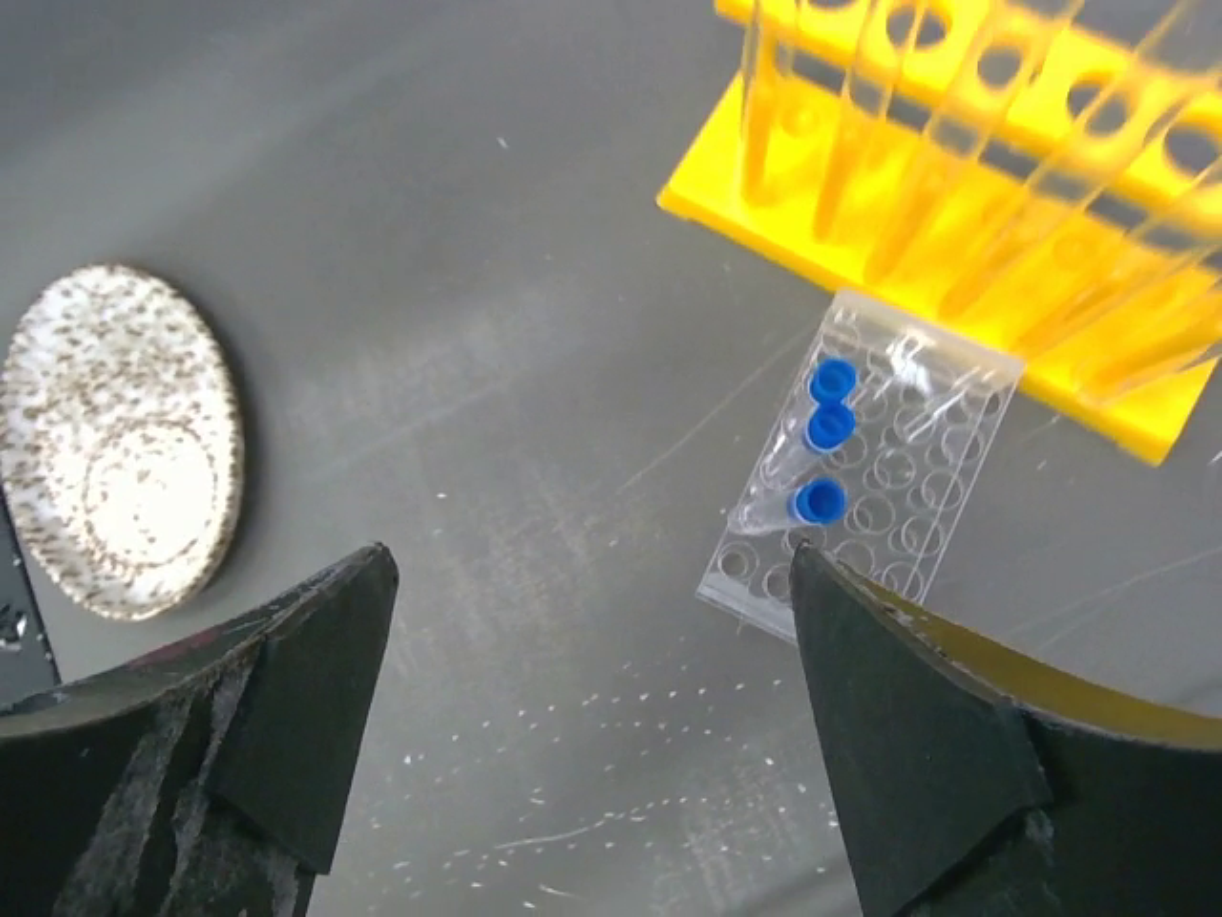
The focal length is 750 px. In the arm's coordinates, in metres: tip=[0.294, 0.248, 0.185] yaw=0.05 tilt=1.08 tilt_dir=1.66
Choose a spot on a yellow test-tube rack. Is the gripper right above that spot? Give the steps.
Yellow test-tube rack: at (1028, 211)
Spot straight below the gripper: (627, 595)
Offset right in the image ≈ 0.133 m
Offset up in the image ≈ 0.117 m
Image right, in the arm's axes = (cos(yaw), sin(yaw)) = (cos(0.05), sin(0.05)) = (0.999, 0.050)
Image up, in the arm's axes = (-sin(yaw), cos(yaw)) = (-0.050, 0.999)
Move = offset right * image right + offset up * image up = 0.133 * (0.999, 0.050) + 0.117 * (-0.050, 0.999) = (0.127, 0.124) m
Target = tip + move = (0.294, 0.248) + (0.127, 0.124) = (0.421, 0.372) m
Distance to move = sqrt(0.127^2 + 0.124^2) = 0.177 m
Lined up (within 0.02 m)? 0.177 >= 0.02, so no
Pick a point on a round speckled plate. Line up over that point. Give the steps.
Round speckled plate: at (121, 425)
Spot straight below the gripper: (627, 595)
Offset right in the image ≈ -0.233 m
Offset up in the image ≈ 0.077 m
Image right, in the arm's axes = (cos(yaw), sin(yaw)) = (cos(0.05), sin(0.05)) = (0.999, 0.050)
Image up, in the arm's axes = (-sin(yaw), cos(yaw)) = (-0.050, 0.999)
Move = offset right * image right + offset up * image up = -0.233 * (0.999, 0.050) + 0.077 * (-0.050, 0.999) = (-0.237, 0.065) m
Target = tip + move = (0.294, 0.248) + (-0.237, 0.065) = (0.057, 0.313) m
Distance to move = sqrt((-0.237)^2 + 0.065^2) = 0.246 m
Lined up to begin with (within 0.02 m)? 0.246 >= 0.02, so no
